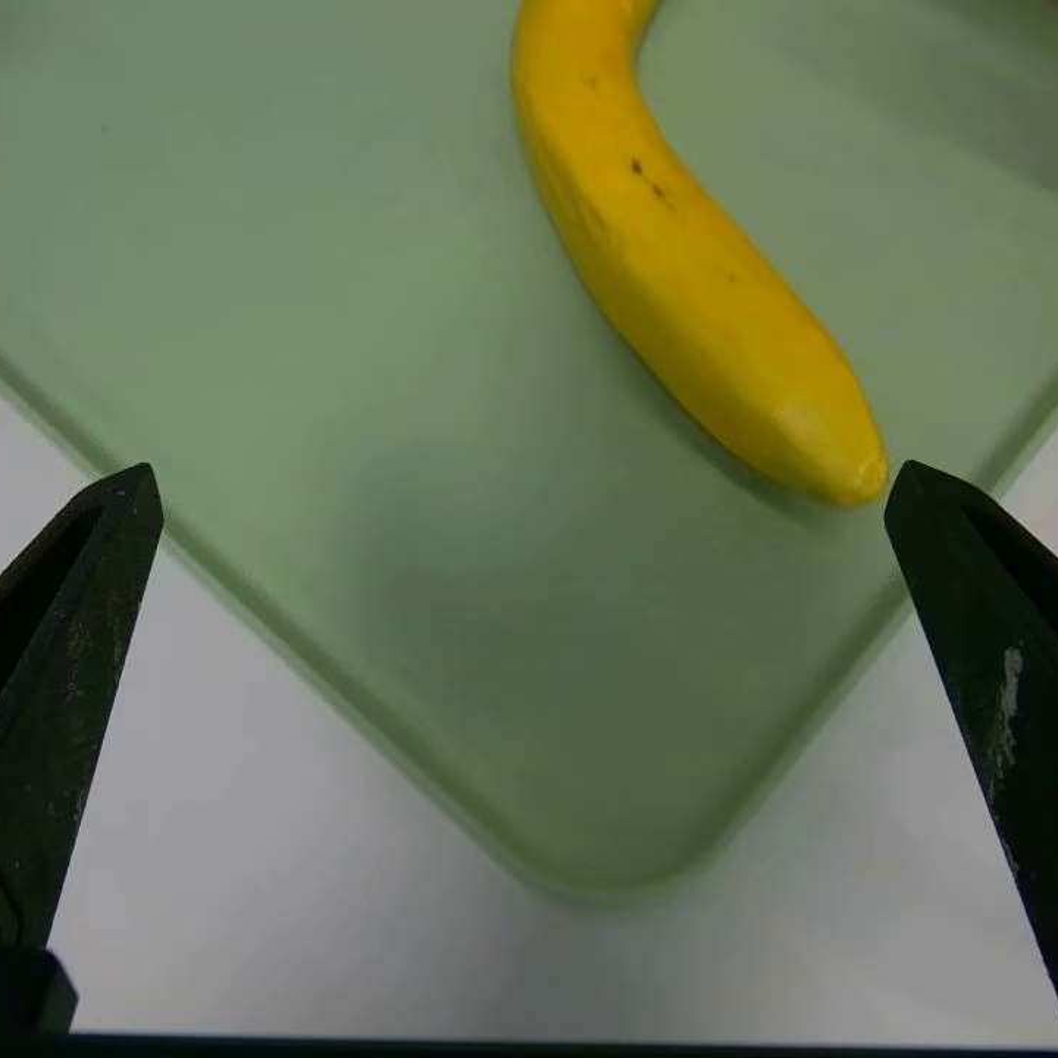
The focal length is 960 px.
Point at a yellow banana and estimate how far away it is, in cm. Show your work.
Location: (681, 250)
Edges: (596, 304), (739, 229)
Span in the image = √((739 − 596)² + (304 − 229)²) = 161 px
Actual span ≈ 3.9 cm
Distance = focal length × actual span ÷ span in the image = 960 × 3.9 ÷ 161 = 23.3 cm
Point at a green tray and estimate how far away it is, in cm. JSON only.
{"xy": [227, 294], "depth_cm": 29.4}
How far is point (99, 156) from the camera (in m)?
0.321
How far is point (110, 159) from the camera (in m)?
0.320
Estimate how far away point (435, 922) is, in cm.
23.1
